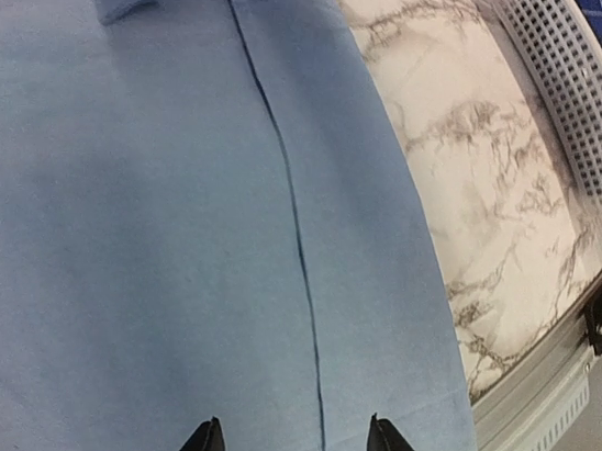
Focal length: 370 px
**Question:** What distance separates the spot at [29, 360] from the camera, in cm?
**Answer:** 15.8

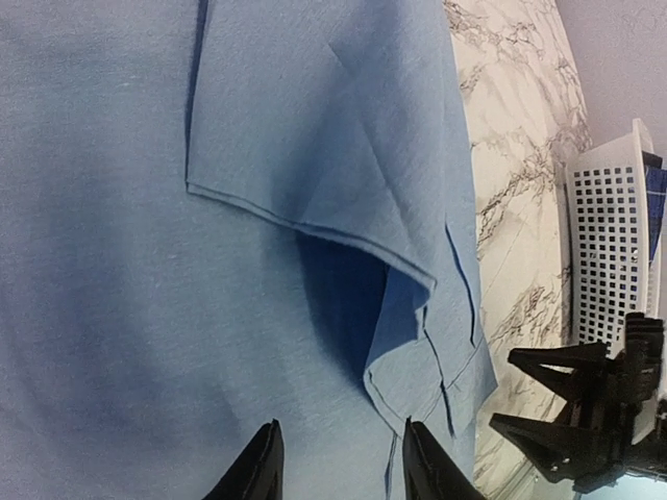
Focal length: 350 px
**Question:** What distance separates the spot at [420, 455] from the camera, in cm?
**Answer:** 7.2

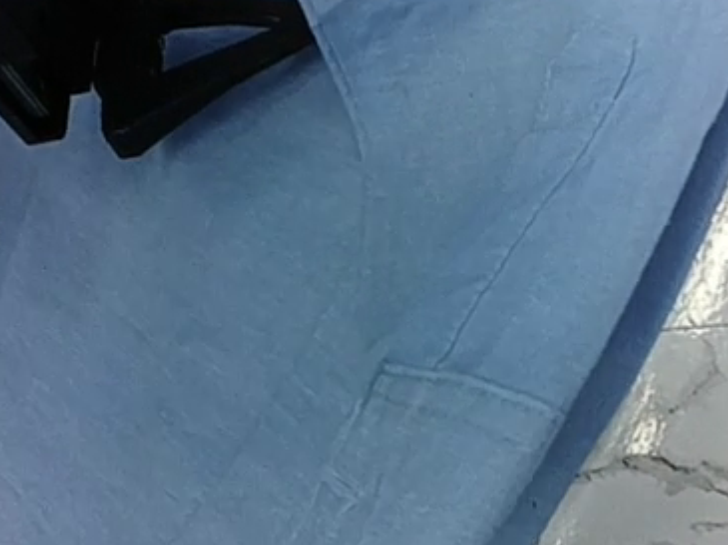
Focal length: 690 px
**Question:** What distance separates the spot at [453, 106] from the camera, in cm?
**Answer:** 20.6

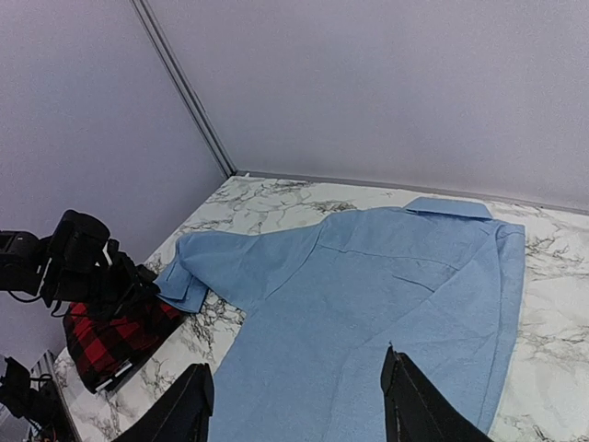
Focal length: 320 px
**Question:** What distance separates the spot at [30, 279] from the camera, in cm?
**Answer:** 30.4

